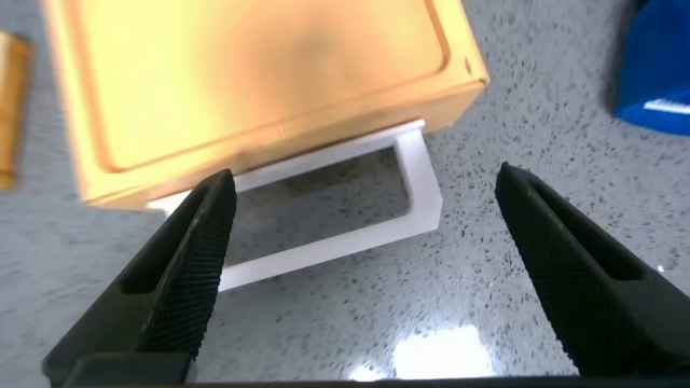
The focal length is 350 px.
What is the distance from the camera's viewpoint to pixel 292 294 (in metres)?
0.226

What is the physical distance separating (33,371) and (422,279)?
26.7cm

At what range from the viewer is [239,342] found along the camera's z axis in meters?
0.225

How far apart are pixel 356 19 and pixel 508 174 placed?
10.3 centimetres

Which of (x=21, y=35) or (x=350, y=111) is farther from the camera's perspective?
(x=21, y=35)

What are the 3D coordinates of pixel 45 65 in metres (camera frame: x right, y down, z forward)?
(-0.220, -0.096, 0.259)

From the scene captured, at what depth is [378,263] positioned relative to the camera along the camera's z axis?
8.80 inches

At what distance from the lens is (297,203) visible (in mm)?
232

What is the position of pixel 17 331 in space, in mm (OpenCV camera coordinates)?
(-221, 96, 238)

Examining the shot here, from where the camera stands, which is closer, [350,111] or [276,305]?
[350,111]

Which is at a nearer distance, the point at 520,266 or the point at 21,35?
the point at 520,266

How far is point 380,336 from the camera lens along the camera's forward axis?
0.717ft

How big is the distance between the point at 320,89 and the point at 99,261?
7.84 inches

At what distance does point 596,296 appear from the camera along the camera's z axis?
0.244 ft

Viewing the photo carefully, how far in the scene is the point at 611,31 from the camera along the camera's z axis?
0.745 feet

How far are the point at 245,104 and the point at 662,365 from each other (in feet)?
0.529

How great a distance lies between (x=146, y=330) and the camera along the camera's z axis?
6.3 centimetres

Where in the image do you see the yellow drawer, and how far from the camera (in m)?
[259,92], 0.164 m
